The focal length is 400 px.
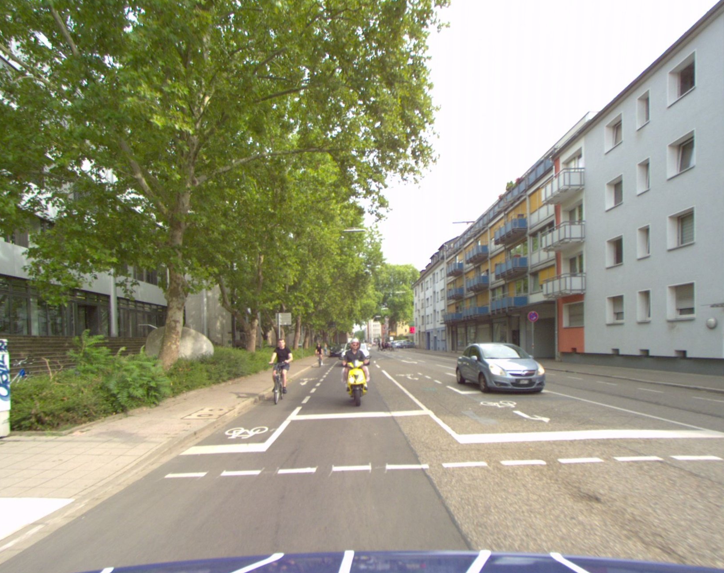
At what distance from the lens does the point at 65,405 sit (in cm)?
731

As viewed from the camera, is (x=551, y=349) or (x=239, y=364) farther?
(x=551, y=349)

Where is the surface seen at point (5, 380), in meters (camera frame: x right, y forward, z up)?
(-5.88, 6.30, -1.53)

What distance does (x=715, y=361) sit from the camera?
14.0 metres

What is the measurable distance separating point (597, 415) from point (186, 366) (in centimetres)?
1093

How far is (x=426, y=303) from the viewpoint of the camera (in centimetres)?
6814

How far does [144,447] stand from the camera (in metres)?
6.20

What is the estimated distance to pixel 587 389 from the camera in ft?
42.7

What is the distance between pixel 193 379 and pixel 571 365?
66.5 feet

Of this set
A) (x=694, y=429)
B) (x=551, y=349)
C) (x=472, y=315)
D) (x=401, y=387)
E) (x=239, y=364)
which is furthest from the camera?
(x=472, y=315)

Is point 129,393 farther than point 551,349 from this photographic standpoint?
No

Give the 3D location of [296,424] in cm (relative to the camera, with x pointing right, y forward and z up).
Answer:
(-142, 827, -296)

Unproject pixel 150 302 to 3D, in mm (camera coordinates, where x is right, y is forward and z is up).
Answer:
(-18473, 34850, -1408)

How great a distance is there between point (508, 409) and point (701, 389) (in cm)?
739

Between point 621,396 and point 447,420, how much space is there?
642 cm

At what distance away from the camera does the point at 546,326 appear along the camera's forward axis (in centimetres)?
3016

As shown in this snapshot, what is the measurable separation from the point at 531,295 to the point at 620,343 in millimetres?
10088

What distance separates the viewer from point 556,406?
951 cm

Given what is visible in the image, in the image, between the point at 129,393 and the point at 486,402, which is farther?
the point at 486,402

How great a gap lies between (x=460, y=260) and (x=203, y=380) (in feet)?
122

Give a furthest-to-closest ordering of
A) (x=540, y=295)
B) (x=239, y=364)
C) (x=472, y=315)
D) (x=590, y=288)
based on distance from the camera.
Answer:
(x=472, y=315), (x=540, y=295), (x=590, y=288), (x=239, y=364)

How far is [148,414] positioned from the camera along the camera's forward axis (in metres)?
8.92

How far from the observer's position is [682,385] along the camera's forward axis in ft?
43.2
